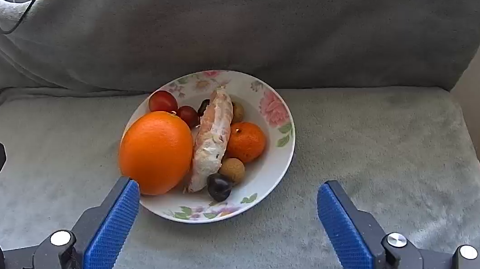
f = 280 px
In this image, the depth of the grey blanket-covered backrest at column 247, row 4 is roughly 25.1 cm.
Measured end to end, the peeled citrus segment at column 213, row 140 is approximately 10.4 cm.
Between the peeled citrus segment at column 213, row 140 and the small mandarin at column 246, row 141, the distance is 3.1 cm.
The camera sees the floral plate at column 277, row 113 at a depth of 27.8 cm.
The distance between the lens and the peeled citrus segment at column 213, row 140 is 24.3 cm.
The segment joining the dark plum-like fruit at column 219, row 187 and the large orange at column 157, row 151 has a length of 6.1 cm.
